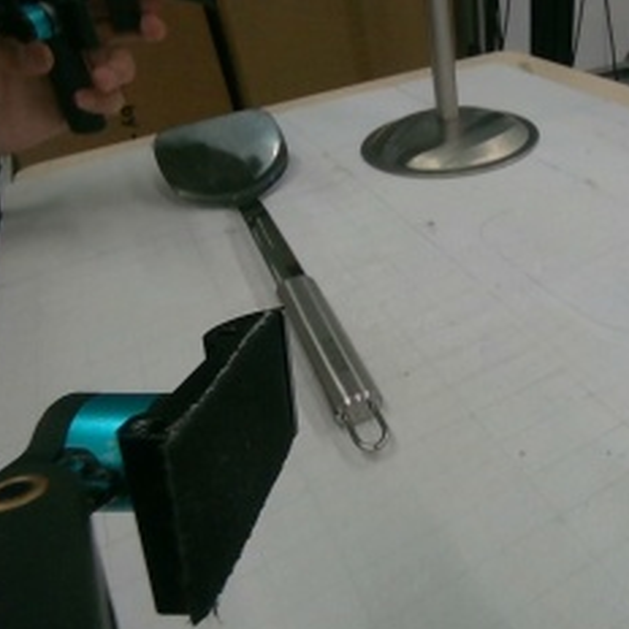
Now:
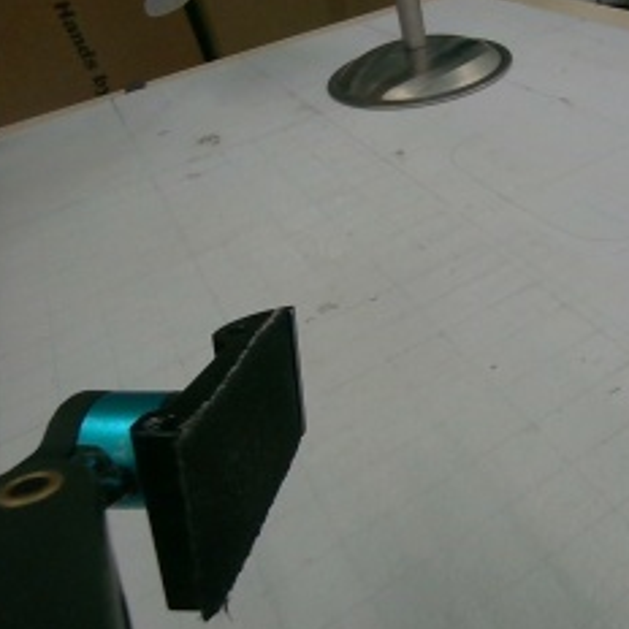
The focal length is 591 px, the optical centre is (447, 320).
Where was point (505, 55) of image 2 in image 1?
[533, 131]
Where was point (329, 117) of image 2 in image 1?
[362, 181]
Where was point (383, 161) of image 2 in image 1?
[415, 230]
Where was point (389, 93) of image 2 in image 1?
[418, 160]
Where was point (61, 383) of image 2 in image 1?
hidden
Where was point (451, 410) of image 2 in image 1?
[481, 495]
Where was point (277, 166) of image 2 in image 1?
[312, 228]
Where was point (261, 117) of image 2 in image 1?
[296, 176]
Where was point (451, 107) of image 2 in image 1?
[480, 180]
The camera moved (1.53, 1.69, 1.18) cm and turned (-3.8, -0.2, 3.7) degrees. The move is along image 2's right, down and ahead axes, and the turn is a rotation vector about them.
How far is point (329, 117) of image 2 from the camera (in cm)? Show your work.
Same point in image 1: (362, 181)
Lens distortion: small
With the camera's turn undone = (362, 181) rotated by (3.8, 0.2, -3.7) degrees = (352, 145)
Parallax in y = 145 - 117 = 28 px
Pixels from centre = 145 - 320 = -175 px
Depth = (focal length * move down - pixels from centre * move ahead) / parallax = (591 * 1.69 - (-175) * 1.18) / 28 = (998.79 - (-206.5)) / 28 = 1205.29 / 28 = 43.0 cm
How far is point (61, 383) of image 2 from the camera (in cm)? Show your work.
Same point in image 1: hidden, so can't triangulate
Depth ~ 24.7 cm
